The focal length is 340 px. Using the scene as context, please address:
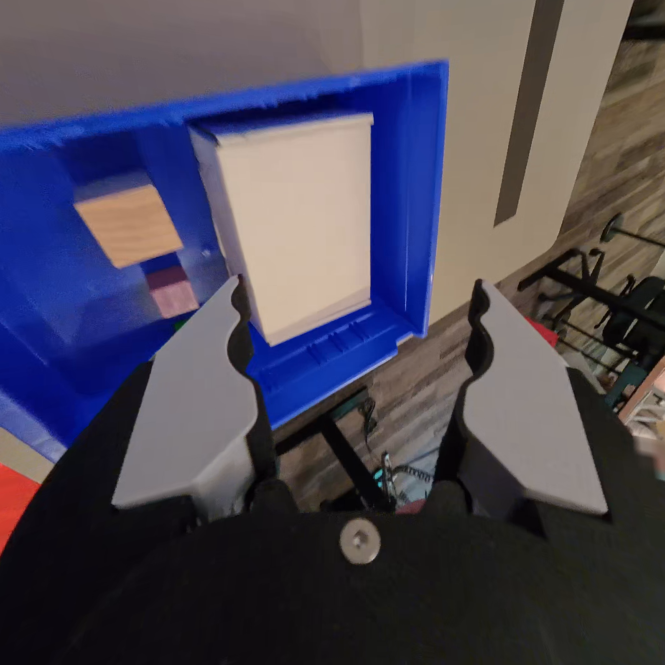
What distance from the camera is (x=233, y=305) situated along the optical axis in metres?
0.112

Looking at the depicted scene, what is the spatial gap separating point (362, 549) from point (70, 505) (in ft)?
0.164

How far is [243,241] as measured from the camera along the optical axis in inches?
8.59

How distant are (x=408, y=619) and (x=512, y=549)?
18mm

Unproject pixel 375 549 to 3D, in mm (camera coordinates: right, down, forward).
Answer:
(7, 31, 52)

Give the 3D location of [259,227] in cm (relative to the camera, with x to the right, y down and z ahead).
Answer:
(-4.6, -7.0, 21.8)

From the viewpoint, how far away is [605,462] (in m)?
0.063

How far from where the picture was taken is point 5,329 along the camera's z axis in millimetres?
230

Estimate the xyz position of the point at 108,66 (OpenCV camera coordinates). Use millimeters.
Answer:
(-121, -146, 184)

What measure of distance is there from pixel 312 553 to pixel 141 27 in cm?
25.7

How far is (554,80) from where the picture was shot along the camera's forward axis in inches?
13.74

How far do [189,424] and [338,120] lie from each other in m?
0.200

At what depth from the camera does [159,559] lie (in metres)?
0.052

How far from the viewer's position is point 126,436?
0.074 m

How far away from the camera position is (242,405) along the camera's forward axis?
0.079m

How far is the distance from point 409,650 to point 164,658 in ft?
0.094

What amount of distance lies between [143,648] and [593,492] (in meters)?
0.071

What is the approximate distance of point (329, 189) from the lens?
0.226m
